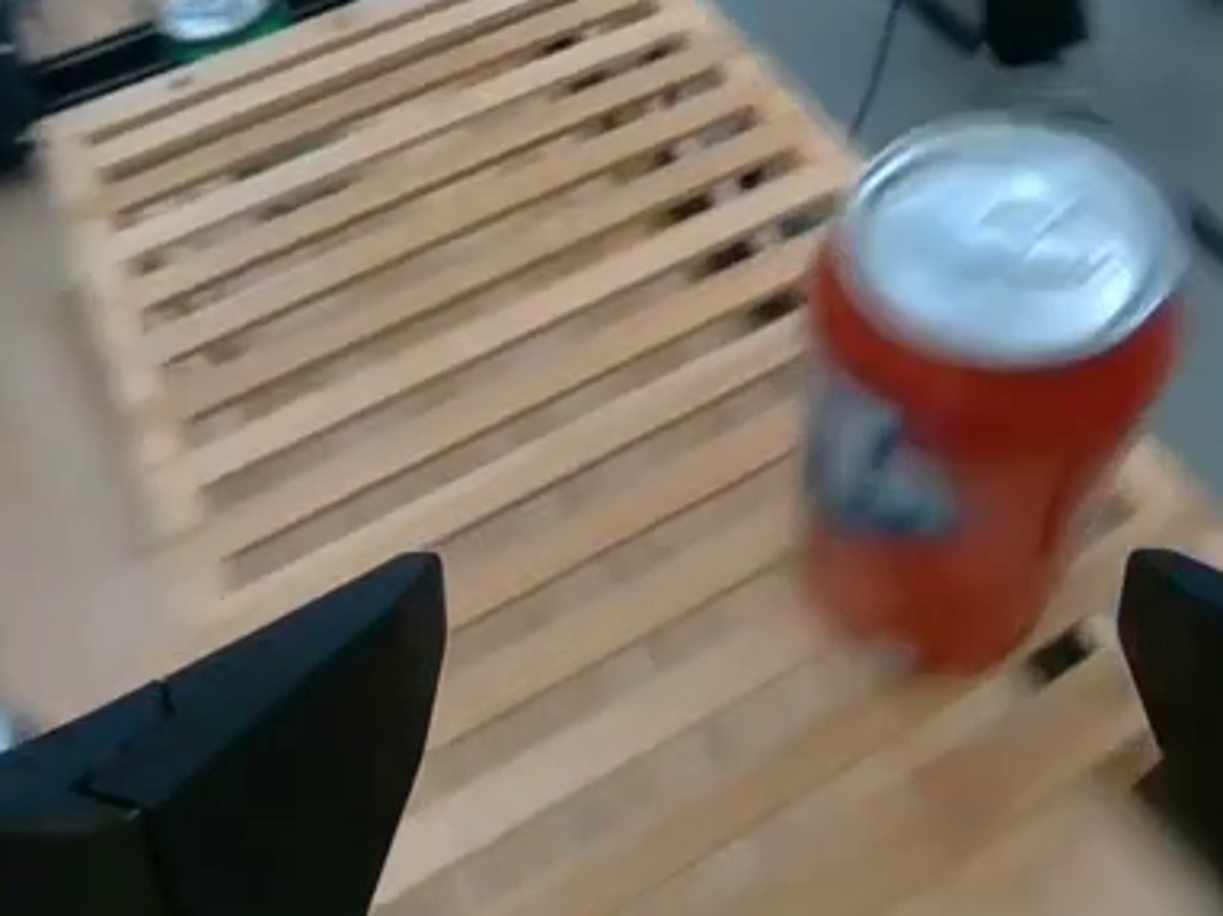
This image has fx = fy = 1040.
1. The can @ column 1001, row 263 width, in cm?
6.0 cm
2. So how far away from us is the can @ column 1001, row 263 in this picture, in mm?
170 mm
